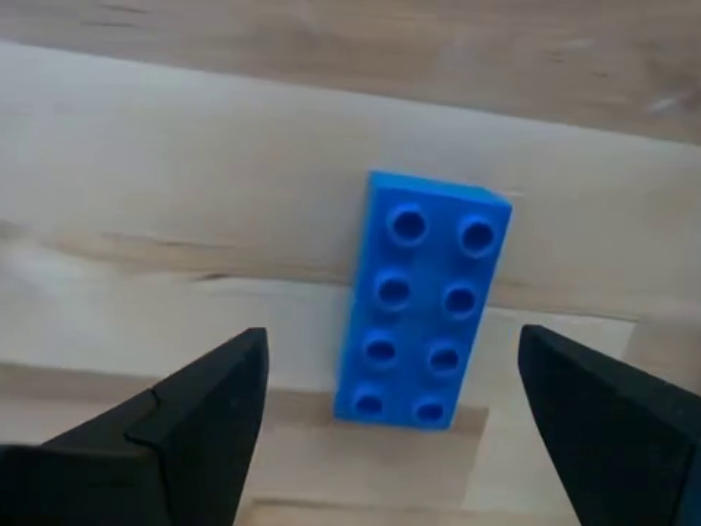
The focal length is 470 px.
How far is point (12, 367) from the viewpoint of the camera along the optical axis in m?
0.145

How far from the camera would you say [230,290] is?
0.457 ft

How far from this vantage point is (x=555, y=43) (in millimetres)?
119

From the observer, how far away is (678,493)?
6.1 cm

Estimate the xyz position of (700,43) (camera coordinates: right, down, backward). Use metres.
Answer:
(0.090, -0.057, -0.120)

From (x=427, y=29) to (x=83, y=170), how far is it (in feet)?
0.314

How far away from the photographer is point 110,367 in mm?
147

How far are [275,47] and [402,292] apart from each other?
70 mm

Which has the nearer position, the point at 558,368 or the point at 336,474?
the point at 558,368

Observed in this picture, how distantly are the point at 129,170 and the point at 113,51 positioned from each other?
29 millimetres

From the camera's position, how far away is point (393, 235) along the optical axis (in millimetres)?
118

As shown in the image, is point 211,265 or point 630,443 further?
point 211,265

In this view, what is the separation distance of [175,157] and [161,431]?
8.3 cm

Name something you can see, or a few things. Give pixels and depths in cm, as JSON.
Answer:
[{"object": "table", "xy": [98, 146], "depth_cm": 12.3}, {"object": "blue block", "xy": [425, 298], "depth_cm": 12.8}]

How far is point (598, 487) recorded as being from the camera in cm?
7.7

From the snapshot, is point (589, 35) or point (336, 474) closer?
point (589, 35)

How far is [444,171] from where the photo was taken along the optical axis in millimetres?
129

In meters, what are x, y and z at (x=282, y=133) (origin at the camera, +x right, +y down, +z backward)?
(-0.018, -0.034, -0.124)
